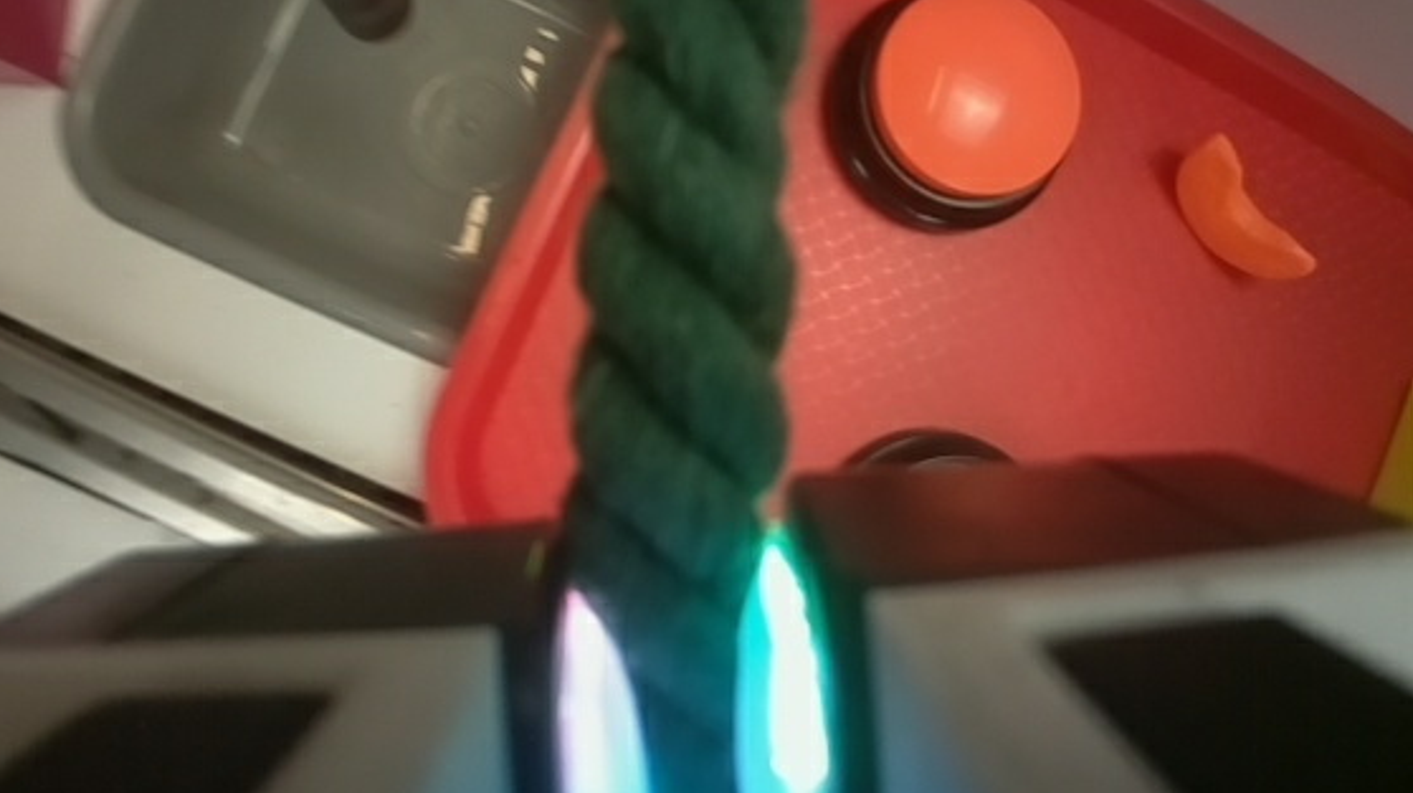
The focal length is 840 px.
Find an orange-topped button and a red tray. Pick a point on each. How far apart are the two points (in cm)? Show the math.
Orange-topped button: pixel (973, 77), depth ≈ 25.1 cm
Red tray: pixel (1074, 328), depth ≈ 29.2 cm
Difference across the image ≈ 9.3 cm
Depth difference = 29.2 − 25.1 = 4.1 cm
Distance = √(difference across the image² + depth difference²) = √(9.3² + 4.1²) = 10.2 cm
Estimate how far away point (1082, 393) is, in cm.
29.2
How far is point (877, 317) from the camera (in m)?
0.285
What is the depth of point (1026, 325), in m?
0.290
